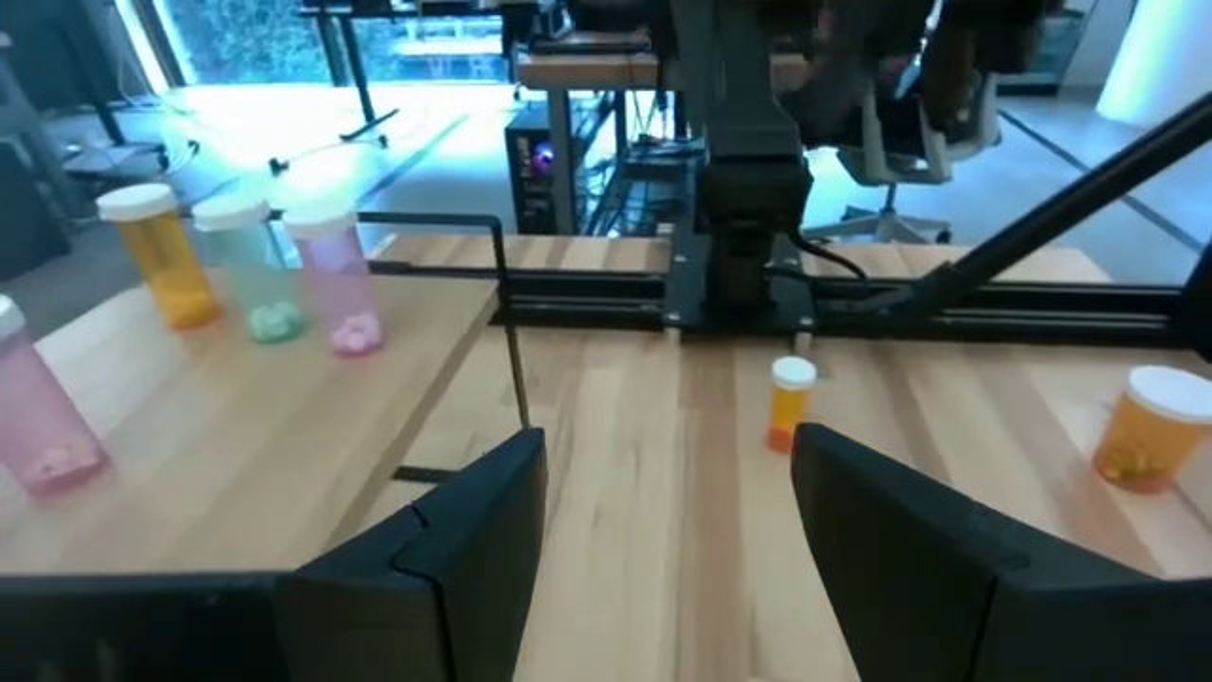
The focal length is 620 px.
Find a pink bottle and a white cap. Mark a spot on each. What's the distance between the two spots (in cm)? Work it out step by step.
Pink bottle: at (322, 224), depth ≈ 22.8 cm
White cap: at (137, 201), depth ≈ 25.1 cm
Difference across the image ≈ 9.0 cm
Depth difference = 25.1 - 22.8 = 2.3 cm
Total distance = √(difference across the image² + depth difference²) = √(9.0² + 2.3²) = 9.3 cm
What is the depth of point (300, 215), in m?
0.233
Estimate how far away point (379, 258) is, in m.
0.669
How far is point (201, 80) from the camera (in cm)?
427.9
